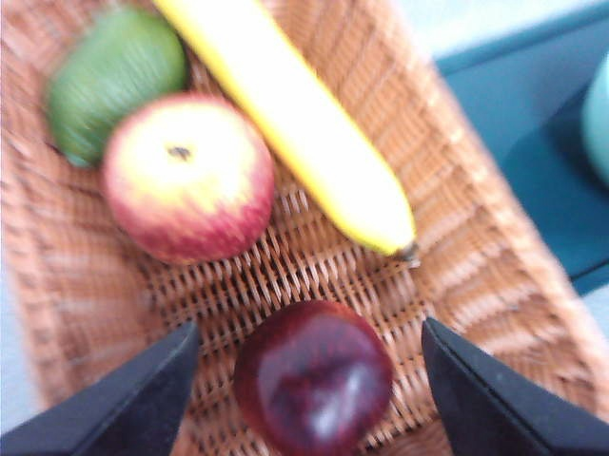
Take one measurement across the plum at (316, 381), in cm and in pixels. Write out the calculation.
Real size ≈ 5.6 cm
Edges: (254, 331), (372, 427)
Size in pixels = √((372 − 254)² + (427 − 331)²) = 152 px
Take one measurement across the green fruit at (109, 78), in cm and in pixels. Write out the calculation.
Real size ≈ 7.5 cm
Edges: (50, 130), (169, 27)
Size in pixels = √((169 − 50)² + (130 − 27)²) = 157 px
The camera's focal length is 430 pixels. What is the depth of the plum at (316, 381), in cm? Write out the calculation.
Depth = focal length × real size / size in pixels = 430 × 5.6 / 152 = 15.8 cm
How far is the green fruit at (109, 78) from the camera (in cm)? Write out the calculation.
Depth = focal length × real size / size in pixels = 430 × 7.5 / 157 = 20.5 cm
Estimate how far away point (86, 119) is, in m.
0.20
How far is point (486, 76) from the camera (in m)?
0.28
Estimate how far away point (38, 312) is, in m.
0.16
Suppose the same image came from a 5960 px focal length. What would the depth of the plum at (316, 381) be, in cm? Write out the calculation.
Depth = focal length × real size / size in pixels = 5960 × 5.6 / 152 = 219.6 cm
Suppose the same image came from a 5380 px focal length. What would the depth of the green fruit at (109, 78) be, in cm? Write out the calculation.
Depth = focal length × real size / size in pixels = 5380 × 7.5 / 157 = 257.0 cm
